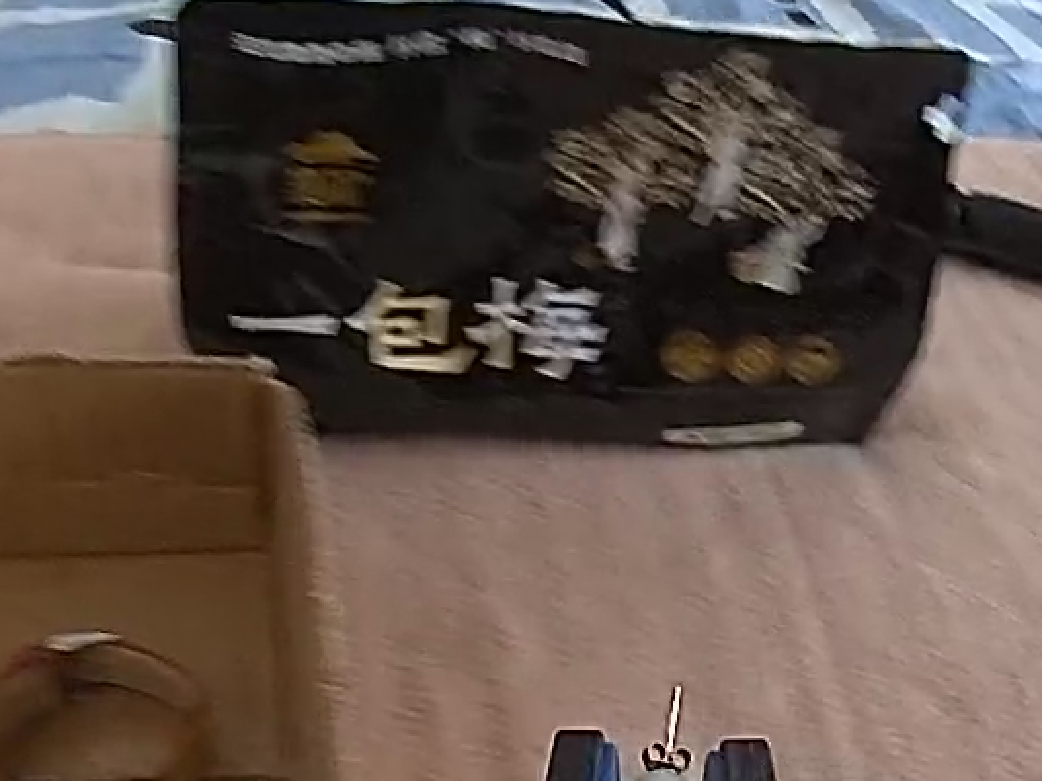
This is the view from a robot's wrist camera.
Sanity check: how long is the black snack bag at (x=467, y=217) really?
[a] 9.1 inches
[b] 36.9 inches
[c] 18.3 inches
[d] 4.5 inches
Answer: [a] 9.1 inches
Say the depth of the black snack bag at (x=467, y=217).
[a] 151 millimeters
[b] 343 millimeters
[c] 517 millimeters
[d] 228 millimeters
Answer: [b] 343 millimeters
